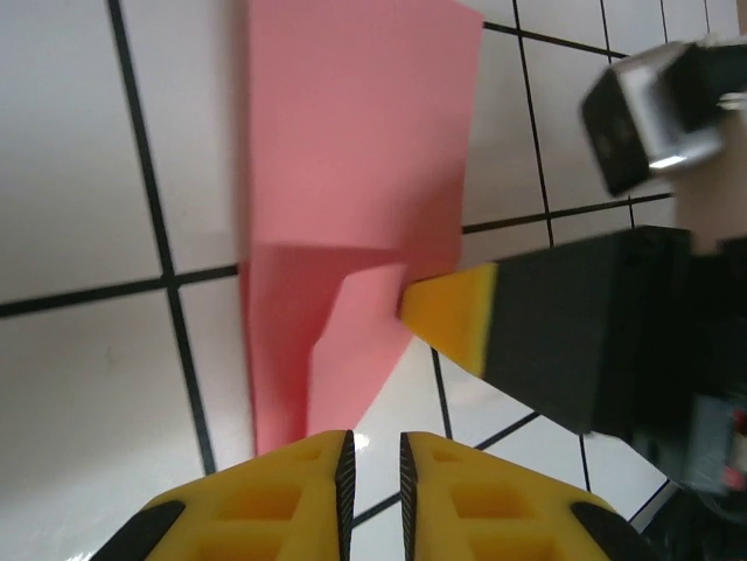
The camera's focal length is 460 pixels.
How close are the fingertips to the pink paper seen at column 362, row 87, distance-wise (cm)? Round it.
14 cm.
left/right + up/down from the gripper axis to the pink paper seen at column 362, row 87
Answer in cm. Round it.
Left by 1 cm and up by 6 cm.
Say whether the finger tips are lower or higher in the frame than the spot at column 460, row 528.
Higher.
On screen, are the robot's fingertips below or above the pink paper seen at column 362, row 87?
Below.
